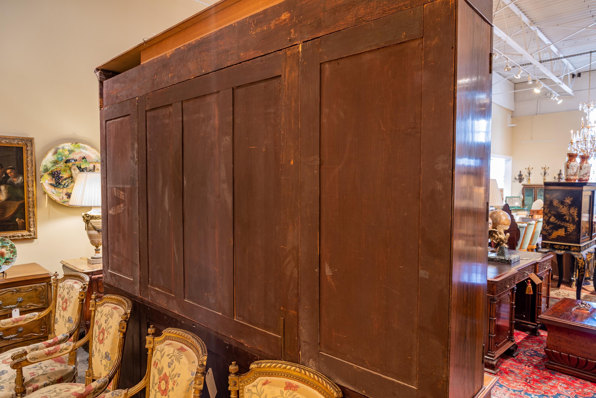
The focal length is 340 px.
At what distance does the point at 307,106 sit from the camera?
140 centimetres

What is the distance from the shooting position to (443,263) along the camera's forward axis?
1.06 m

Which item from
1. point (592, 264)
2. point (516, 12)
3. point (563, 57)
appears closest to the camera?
point (592, 264)

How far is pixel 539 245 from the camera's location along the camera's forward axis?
7.79m

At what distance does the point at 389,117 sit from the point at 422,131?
132 mm

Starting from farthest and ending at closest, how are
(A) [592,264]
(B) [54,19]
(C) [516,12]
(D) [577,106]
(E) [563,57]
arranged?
(D) [577,106], (E) [563,57], (C) [516,12], (A) [592,264], (B) [54,19]

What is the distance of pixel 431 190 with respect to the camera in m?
1.08

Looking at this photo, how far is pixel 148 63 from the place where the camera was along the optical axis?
7.65ft

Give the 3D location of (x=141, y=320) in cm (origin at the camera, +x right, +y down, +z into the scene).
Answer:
(-119, 92, 256)

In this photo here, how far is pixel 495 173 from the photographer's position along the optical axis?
1387 cm

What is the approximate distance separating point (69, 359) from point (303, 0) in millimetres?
2992

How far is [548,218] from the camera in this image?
544cm

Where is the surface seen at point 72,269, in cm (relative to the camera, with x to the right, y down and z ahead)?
(-247, 77, 369)

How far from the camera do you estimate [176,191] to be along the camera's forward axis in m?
2.15

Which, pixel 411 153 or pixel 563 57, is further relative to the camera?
pixel 563 57

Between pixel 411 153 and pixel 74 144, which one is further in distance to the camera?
pixel 74 144

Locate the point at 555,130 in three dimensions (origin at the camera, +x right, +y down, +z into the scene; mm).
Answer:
(10069, -2679, 13141)

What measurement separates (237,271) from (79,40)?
159 inches

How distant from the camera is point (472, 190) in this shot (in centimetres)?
118

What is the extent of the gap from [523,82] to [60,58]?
15.5 m

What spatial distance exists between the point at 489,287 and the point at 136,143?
3.16 m

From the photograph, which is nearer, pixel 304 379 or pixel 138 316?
pixel 304 379

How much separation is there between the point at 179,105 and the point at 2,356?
2.42m
